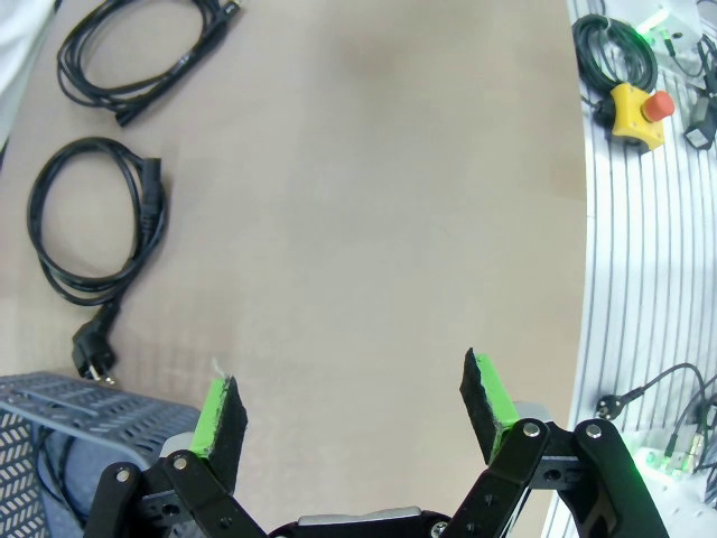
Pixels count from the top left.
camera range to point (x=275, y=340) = 0.312 metres
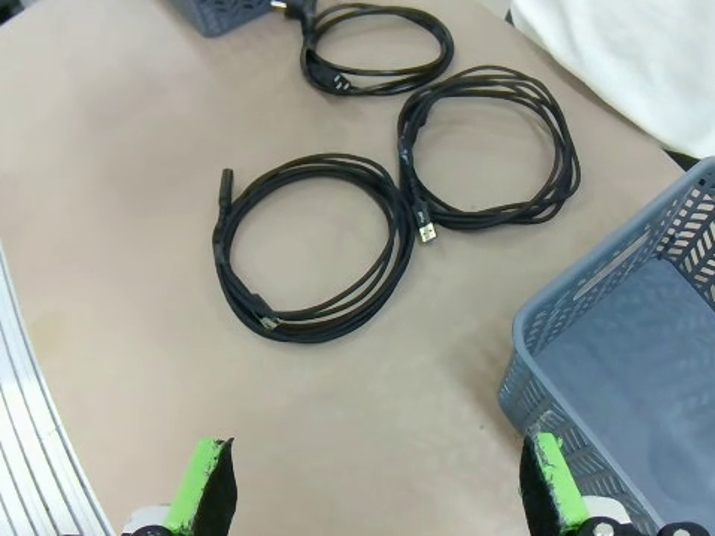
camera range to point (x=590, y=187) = 0.457 metres
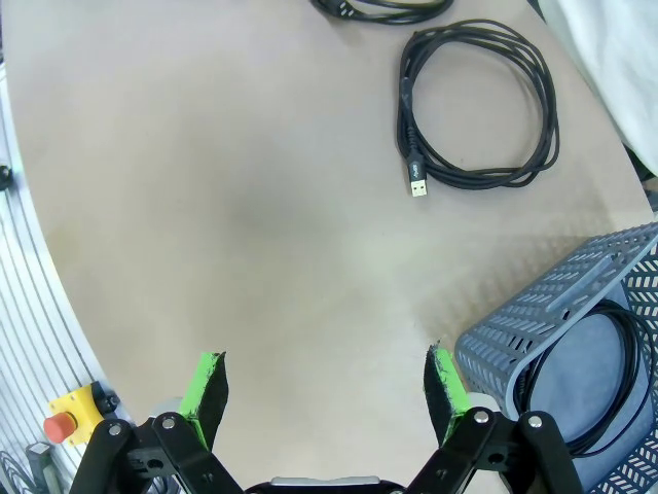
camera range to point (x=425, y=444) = 0.306 metres
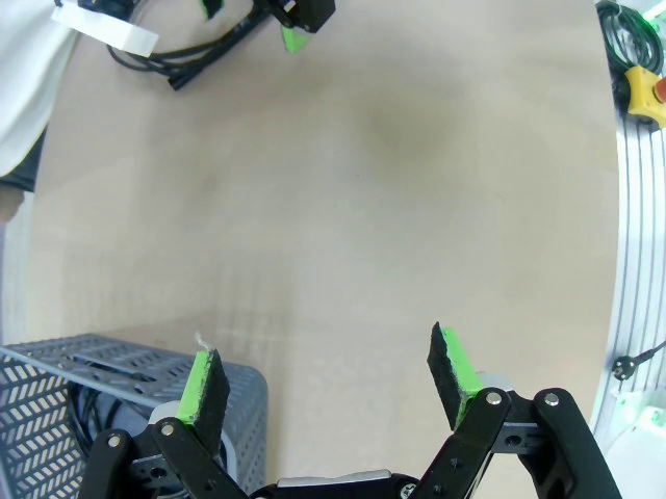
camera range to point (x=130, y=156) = 0.310 metres
